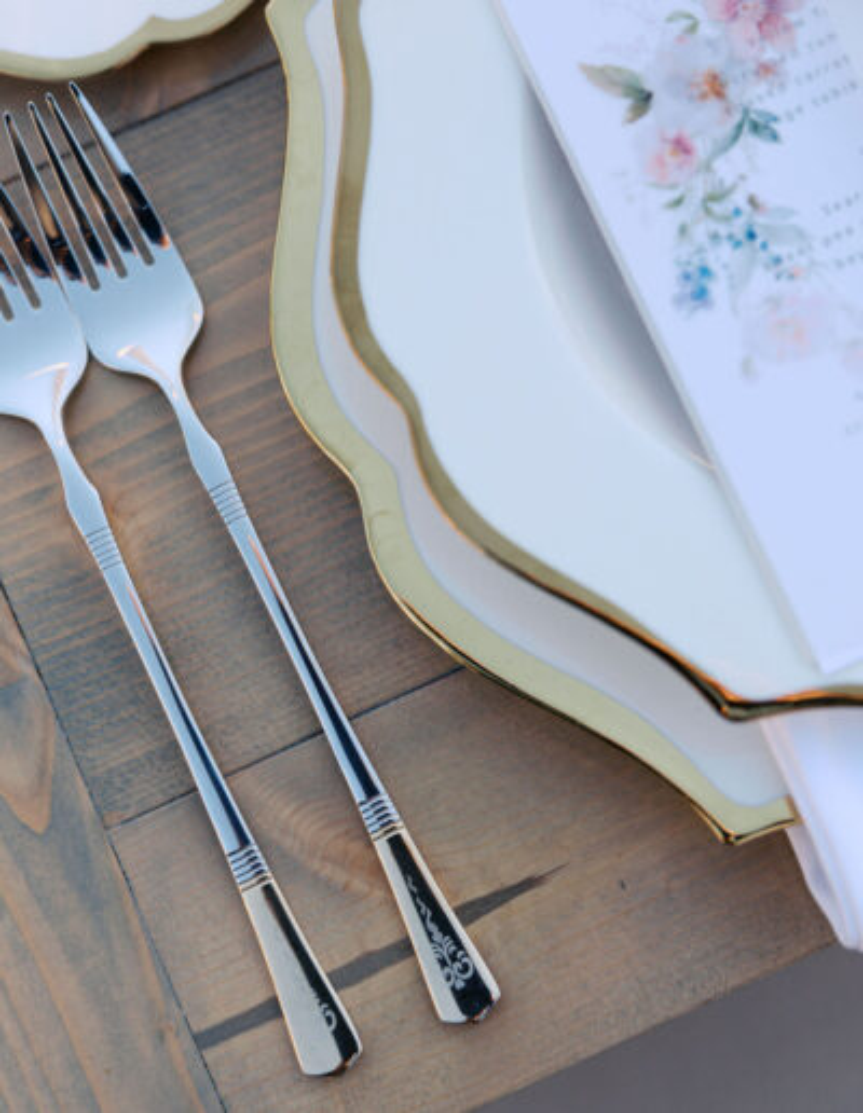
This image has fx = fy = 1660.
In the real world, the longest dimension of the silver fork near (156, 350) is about 19.8 centimetres.
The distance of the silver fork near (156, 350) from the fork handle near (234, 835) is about 9.6 centimetres.
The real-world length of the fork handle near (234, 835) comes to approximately 12.8 centimetres.
